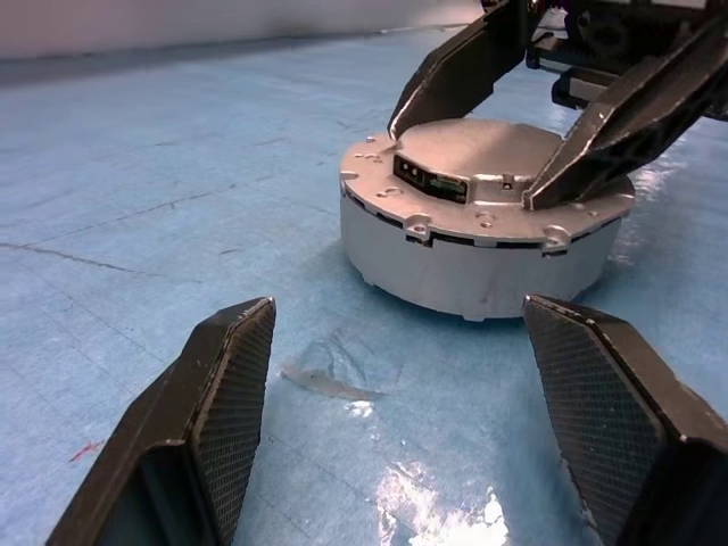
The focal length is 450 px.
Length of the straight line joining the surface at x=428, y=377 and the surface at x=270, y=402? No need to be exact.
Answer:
approx. 4 centimeters
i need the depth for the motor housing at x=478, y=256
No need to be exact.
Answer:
approx. 12 centimeters
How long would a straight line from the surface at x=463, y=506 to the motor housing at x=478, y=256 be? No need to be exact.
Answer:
approx. 6 centimeters
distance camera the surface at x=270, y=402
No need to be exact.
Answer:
approx. 11 centimeters
